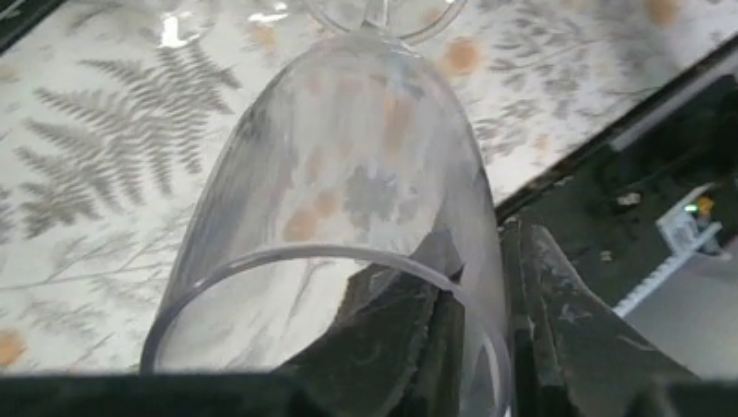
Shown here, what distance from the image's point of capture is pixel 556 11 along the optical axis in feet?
2.146

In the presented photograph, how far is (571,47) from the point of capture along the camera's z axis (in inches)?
25.89

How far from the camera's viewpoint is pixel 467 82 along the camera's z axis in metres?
0.619

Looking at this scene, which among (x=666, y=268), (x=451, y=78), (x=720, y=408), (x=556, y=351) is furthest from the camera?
(x=666, y=268)

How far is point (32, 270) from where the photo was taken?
50.8 centimetres

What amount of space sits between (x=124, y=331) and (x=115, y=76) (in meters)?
0.158

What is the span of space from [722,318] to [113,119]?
0.539 meters

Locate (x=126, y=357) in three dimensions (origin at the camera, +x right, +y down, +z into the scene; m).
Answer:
(-0.145, 0.089, 0.525)

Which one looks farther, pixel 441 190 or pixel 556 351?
pixel 441 190

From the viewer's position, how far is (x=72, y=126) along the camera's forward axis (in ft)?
1.701

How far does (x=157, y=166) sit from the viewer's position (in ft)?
1.753

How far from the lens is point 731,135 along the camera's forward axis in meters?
0.590

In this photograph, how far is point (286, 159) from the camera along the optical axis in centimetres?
13.8

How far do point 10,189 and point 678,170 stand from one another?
0.506 m

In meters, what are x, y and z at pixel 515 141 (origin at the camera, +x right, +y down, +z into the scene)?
(0.119, -0.055, 0.634)

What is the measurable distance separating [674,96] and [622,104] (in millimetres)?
63

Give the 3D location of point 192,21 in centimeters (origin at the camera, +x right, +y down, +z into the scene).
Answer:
(-11.5, -12.6, 54.6)

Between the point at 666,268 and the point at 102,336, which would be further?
the point at 666,268

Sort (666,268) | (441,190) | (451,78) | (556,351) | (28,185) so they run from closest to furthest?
(556,351) < (441,190) < (28,185) < (451,78) < (666,268)

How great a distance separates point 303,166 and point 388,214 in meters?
0.019

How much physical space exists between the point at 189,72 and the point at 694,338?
1.580 feet

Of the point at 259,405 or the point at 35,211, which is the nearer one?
the point at 259,405

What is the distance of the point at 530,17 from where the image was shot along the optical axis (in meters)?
0.644
